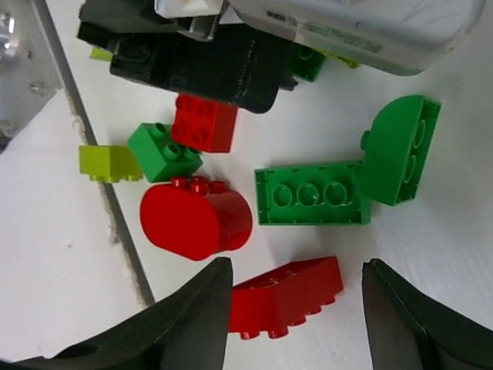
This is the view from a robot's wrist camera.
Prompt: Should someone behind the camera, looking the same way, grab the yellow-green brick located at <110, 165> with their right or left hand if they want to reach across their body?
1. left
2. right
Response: 2

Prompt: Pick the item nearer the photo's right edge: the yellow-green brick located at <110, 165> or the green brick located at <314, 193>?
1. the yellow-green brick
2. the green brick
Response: 2

